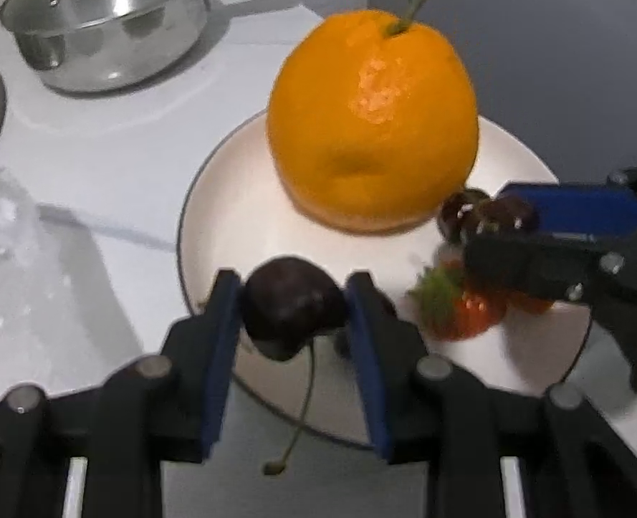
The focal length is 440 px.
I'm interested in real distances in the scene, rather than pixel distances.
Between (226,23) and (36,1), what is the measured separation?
6.41 inches

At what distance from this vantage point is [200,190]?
0.185 meters

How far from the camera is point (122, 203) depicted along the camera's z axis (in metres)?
0.219

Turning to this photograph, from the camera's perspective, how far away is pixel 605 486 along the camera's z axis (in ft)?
0.190

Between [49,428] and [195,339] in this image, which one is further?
[195,339]

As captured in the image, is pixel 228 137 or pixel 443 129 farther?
pixel 228 137

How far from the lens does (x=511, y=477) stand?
0.512ft

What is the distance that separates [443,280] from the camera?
0.165m

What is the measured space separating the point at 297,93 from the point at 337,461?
14.4 cm

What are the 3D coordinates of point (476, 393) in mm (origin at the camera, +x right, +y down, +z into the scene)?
(30, 26, 77)

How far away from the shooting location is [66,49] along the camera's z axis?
215mm

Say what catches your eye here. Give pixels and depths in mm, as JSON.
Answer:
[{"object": "white plate", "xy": [197, 229], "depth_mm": 178}, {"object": "dark cherry", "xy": [291, 312], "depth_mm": 109}, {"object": "lidded saucepan", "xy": [111, 36], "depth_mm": 219}]

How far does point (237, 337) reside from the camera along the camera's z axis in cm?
10.9

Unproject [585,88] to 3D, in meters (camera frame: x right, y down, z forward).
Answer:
(0.248, -0.142, 0.324)

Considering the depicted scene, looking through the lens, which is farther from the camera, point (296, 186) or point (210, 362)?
point (296, 186)

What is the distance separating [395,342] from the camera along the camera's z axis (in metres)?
0.094

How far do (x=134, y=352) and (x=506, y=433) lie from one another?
0.154 meters

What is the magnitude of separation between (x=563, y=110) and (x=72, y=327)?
0.425 m
